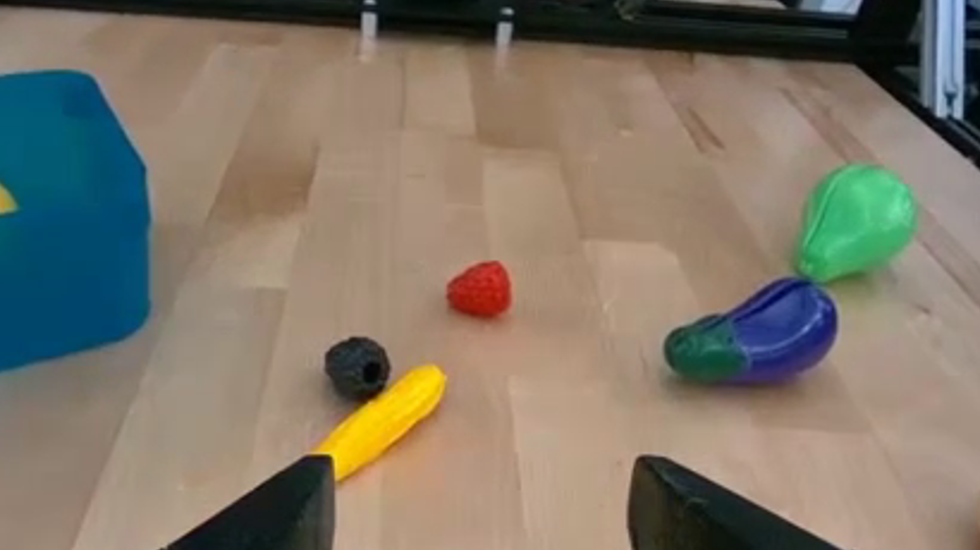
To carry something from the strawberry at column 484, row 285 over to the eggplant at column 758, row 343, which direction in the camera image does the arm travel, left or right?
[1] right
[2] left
[1]

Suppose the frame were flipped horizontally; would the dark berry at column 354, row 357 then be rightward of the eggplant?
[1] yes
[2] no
[1]

